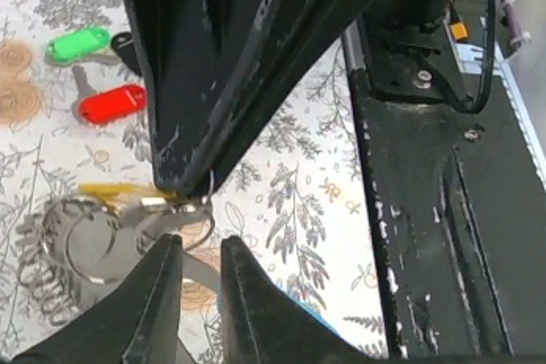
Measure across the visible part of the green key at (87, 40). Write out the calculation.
Actual span ≈ 4.8 cm
Endpoints: (49, 55), (109, 32)
Apparent span = √((109 − 49)² + (55 − 32)²) = 64 px
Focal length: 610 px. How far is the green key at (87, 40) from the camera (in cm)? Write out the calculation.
Depth = focal length × actual span / apparent span = 610 × 4.8 / 64 = 45.8 cm
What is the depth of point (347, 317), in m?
0.331
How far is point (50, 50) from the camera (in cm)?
42.3
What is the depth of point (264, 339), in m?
0.085
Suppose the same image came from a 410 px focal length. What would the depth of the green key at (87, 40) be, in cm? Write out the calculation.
Depth = focal length × actual span / apparent span = 410 × 4.8 / 64 = 30.8 cm
